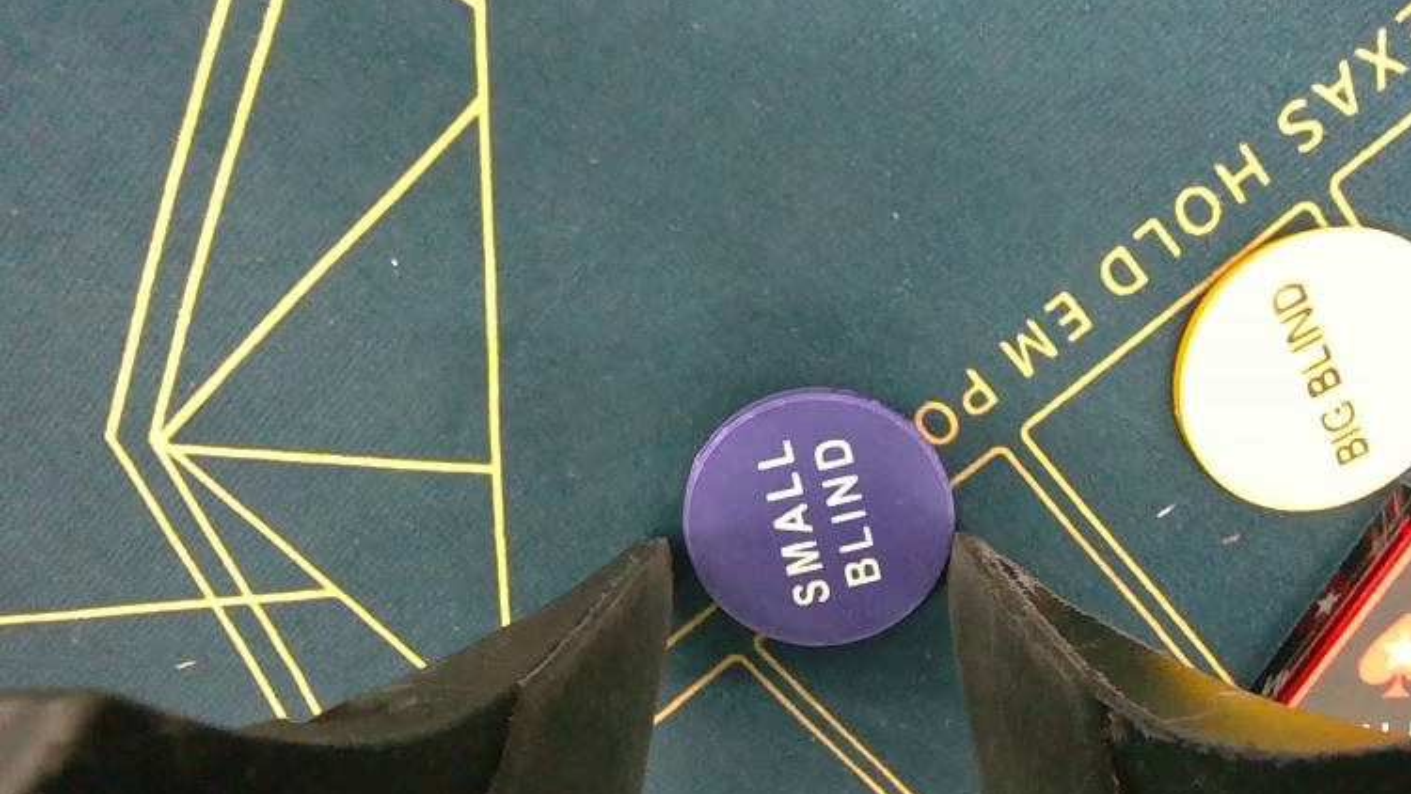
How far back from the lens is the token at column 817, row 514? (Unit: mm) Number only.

136

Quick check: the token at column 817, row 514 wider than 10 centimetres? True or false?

False.

